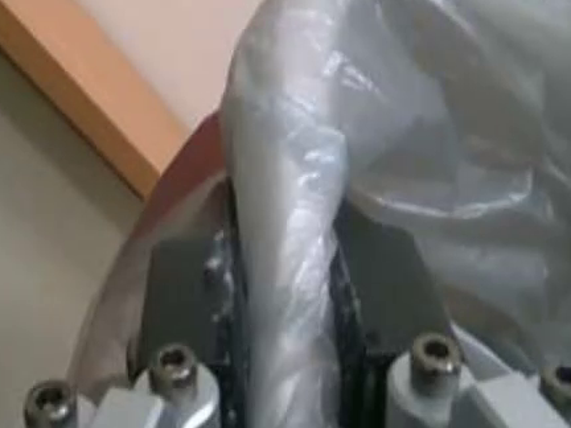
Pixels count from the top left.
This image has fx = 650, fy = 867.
depth of pixel (x=377, y=414) (cm) ... 11
the garbage bag located at (x=542, y=128) depth from viewpoint (cm) ... 18
pixel (x=183, y=5) distance from lens (cm) ... 63
pixel (x=29, y=363) camera distance (cm) ... 34
